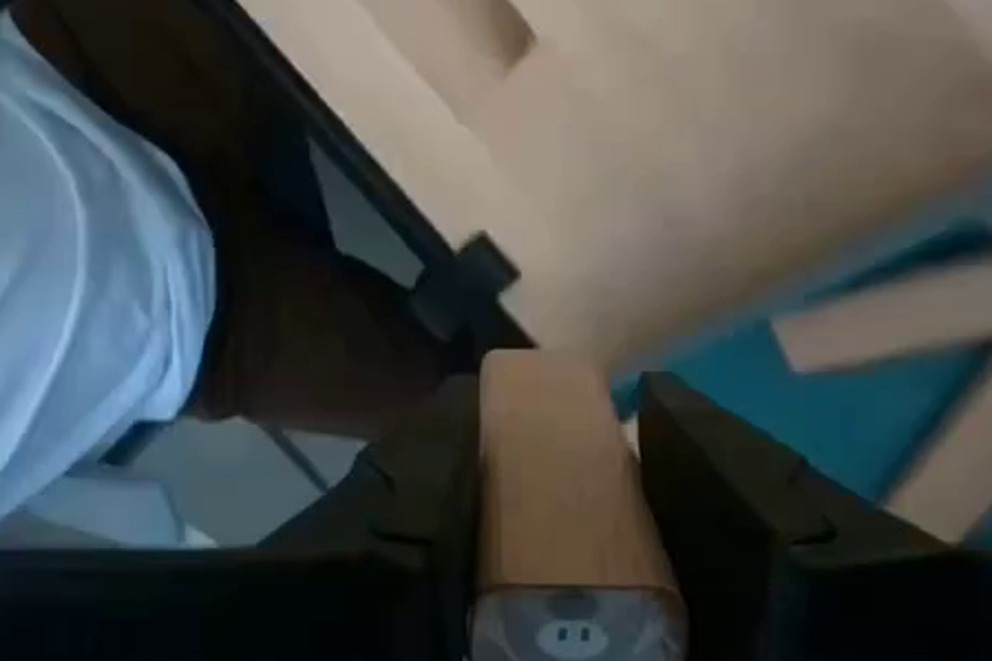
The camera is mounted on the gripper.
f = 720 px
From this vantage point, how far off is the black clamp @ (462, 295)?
Maybe 298 mm.
